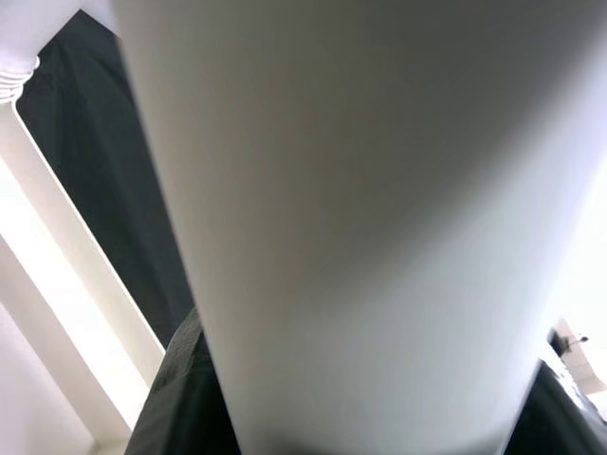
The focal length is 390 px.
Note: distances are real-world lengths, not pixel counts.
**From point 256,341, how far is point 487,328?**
It's about 33 millimetres.

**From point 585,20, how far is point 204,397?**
It's about 67 millimetres.

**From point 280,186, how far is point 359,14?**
It's about 20 millimetres.

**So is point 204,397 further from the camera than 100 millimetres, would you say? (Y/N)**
N

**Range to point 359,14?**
Around 39 millimetres.

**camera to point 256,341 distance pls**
56 millimetres or so.

